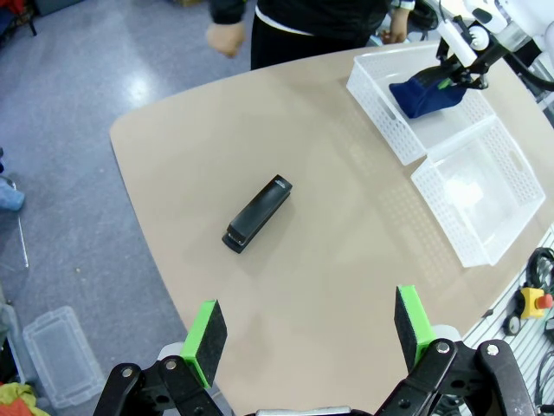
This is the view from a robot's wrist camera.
i need the depth for the pouch located at [423, 97]
In centimeters, please.
=> 49 centimeters.
Estimate the true distance between the pouch located at [423, 97] and the surface at [272, 173]. In centimeters, please.
=> 31 centimeters.
What is the true 3D distance from the stapler located at [258, 214] to the surface at [331, 32], in centimeters?
=> 51 centimeters.
Camera distance of the stapler located at [258, 214], in centimeters?
=> 39 centimeters.
How much farther away does the surface at [195, 83] sit than the surface at [133, 326], in centimeters?
=> 49 centimeters.
Distance of the surface at [80, 273] from the lens, in centimeters?
=> 118 centimeters.
Camera-to-surface at [272, 173] range, in centimeters?
=> 48 centimeters.
What's the distance between the surface at [153, 57] and the surface at [133, 326], in centimeters?
=> 152 centimeters.
